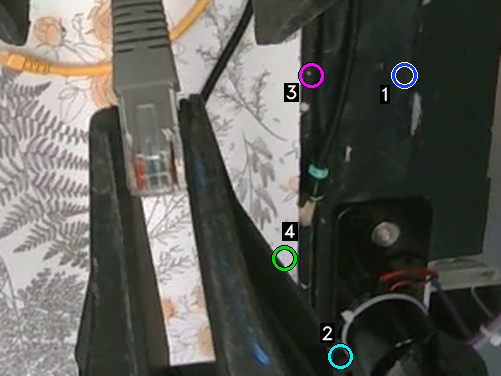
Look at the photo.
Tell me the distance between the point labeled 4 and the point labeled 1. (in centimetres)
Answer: 15.2 cm.
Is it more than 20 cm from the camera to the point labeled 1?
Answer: Yes.
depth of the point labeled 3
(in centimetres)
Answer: 43.9 cm.
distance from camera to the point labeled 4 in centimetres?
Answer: 50.0 cm.
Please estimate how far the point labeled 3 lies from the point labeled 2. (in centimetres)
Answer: 22.7 cm.
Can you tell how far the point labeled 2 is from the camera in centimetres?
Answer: 54.5 cm.
